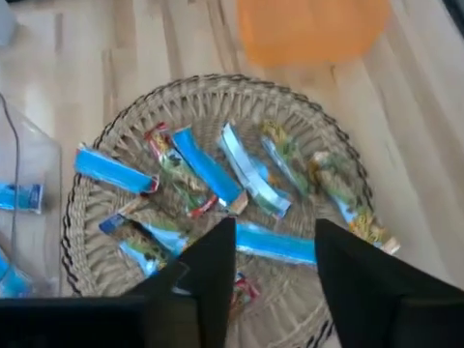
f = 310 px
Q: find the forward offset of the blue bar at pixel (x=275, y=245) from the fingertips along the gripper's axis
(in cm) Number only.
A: 19.2
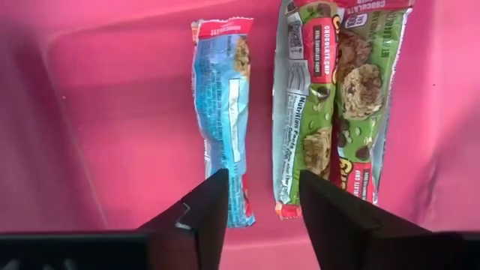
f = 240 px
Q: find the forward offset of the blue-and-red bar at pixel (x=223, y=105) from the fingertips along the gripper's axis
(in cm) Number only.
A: 3.5
